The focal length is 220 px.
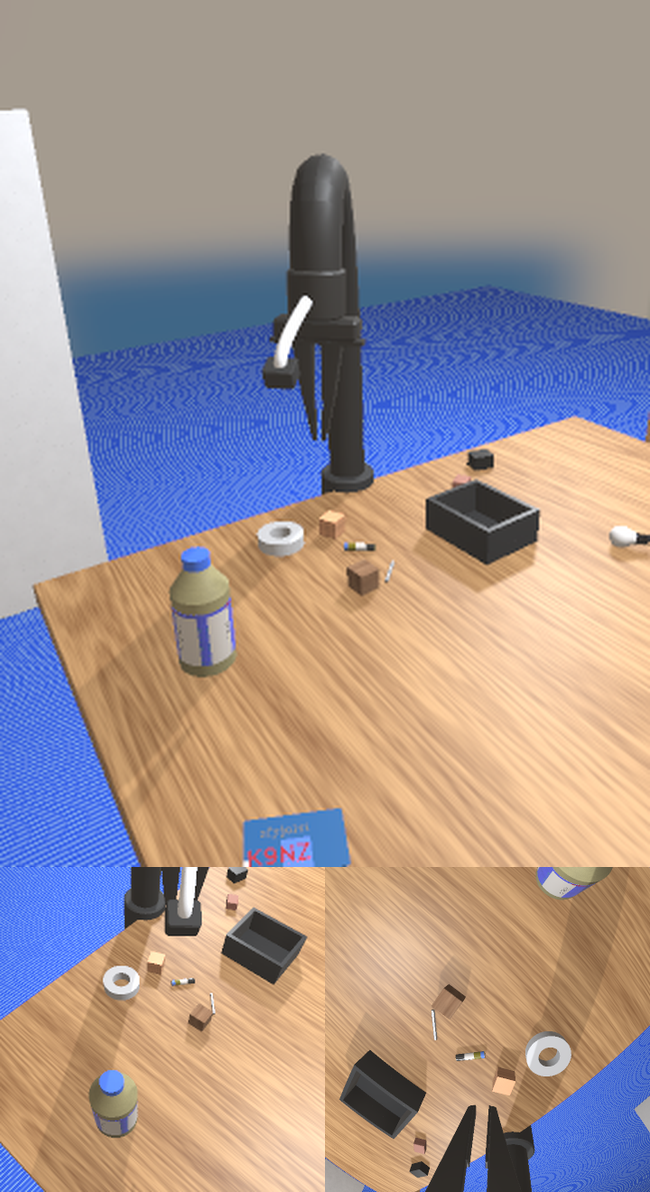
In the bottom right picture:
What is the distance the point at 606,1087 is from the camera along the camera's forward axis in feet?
4.494

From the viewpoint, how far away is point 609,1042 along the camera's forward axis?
1.051ft

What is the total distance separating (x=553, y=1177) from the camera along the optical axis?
178.1 cm

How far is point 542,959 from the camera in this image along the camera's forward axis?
28.3cm

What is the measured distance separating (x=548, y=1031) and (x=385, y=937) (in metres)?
0.272

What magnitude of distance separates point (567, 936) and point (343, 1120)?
1.903ft

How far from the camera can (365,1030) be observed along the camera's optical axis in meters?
0.337

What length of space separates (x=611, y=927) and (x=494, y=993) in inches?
7.55

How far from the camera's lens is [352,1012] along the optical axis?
0.326 metres

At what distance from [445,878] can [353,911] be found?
0.150 metres

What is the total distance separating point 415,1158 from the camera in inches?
17.80

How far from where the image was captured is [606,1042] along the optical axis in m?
0.321

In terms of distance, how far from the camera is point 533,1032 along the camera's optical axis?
1.055 feet

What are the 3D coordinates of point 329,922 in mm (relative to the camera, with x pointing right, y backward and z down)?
(-258, -273, -169)

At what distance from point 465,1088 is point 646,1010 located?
0.327 metres

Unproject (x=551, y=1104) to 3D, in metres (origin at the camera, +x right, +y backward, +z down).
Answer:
(0.110, -0.368, 0.131)

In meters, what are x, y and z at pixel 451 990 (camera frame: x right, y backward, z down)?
(-0.048, -0.286, -0.051)
